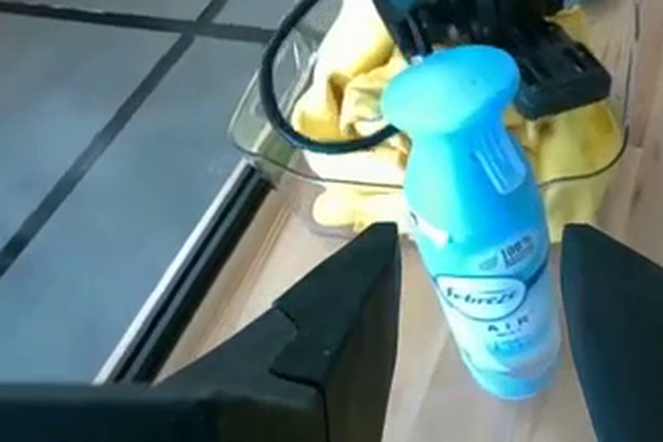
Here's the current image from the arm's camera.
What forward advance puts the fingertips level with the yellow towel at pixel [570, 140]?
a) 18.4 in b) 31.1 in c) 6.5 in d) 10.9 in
d) 10.9 in

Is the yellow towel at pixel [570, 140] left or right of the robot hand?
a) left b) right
b) right

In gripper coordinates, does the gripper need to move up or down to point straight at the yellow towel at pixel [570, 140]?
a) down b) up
a) down

